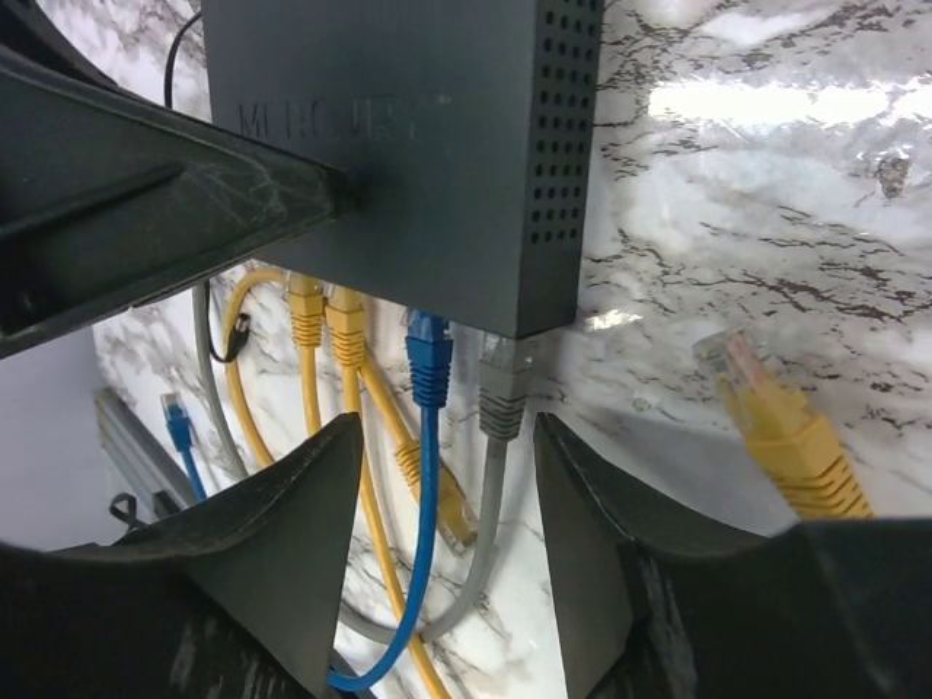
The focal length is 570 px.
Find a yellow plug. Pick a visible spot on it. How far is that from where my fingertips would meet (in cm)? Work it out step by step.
Where the fingertips would meet: at (446, 428), depth ≈ 14.9 cm
Yellow plug: at (791, 440), depth ≈ 10.0 cm
Ahead = object depth - fingertip depth = 10.0 - 14.9 = -4.9 cm
Right of the fingertips ≈ 6.3 cm
Down from the fingertips ≈ -0.4 cm
Total distance = sqrt(ahead^2 + right^2 + down^2) = sqrt((-4.9)^2 + 6.3^2 + (-0.4)^2) = 8.0 cm
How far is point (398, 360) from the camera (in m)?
0.211
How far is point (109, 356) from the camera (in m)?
0.543
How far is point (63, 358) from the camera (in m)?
0.589
